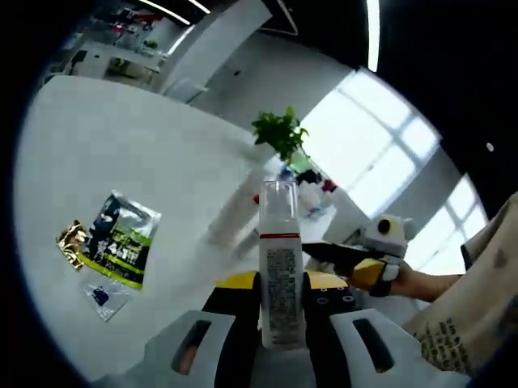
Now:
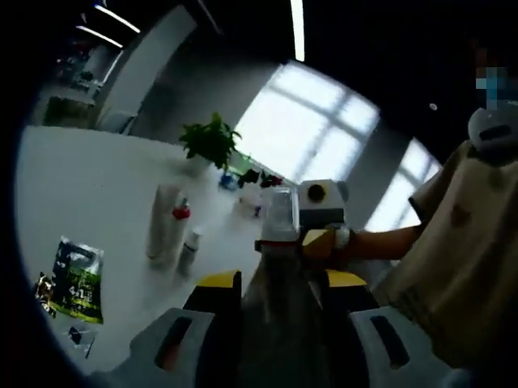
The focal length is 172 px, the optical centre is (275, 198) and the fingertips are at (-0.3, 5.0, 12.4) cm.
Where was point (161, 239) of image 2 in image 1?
[231, 219]
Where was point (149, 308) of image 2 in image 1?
[199, 284]
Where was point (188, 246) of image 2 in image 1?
[257, 232]
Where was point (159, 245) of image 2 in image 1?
[227, 224]
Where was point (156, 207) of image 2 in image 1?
[241, 189]
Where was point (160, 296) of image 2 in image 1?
[211, 273]
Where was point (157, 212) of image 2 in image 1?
[240, 193]
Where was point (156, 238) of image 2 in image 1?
[229, 218]
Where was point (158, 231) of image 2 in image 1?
[234, 212]
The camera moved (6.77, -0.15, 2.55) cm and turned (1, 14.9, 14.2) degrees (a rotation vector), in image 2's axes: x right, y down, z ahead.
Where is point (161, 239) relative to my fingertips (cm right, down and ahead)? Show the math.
In image 1: (231, 219)
Lens distortion: too large to triangulate
Depth by eye ~ 26.6 cm
Right of the camera ~ -21.7 cm
Down from the camera ~ 7.8 cm
From the fingertips = (right, down, depth) - fingertips = (-21.7, 7.8, 26.6) - (-0.3, 5.0, 12.4) = (-21.4, 2.8, 14.2) cm
Would closing now pinch that exact spot? no
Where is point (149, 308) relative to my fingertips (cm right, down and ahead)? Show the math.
In image 1: (199, 284)
Lens distortion: too large to triangulate
Depth by eye ~ 18.7 cm
Right of the camera ~ -21.8 cm
Down from the camera ~ 18.9 cm
From the fingertips = (right, down, depth) - fingertips = (-21.8, 18.9, 18.7) - (-0.3, 5.0, 12.4) = (-21.5, 13.9, 6.3) cm
Would closing now pinch that exact spot? no
